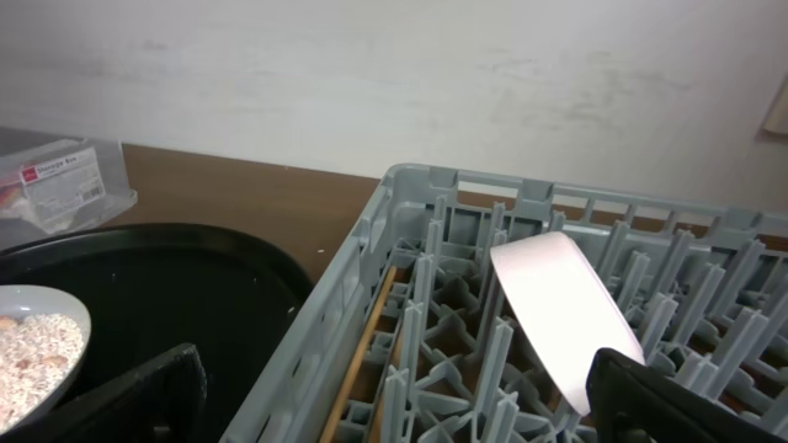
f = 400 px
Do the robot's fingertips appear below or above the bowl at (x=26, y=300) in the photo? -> below
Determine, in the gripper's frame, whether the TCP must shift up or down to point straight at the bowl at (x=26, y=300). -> down
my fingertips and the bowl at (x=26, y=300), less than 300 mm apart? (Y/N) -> N
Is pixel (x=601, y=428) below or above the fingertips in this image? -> below
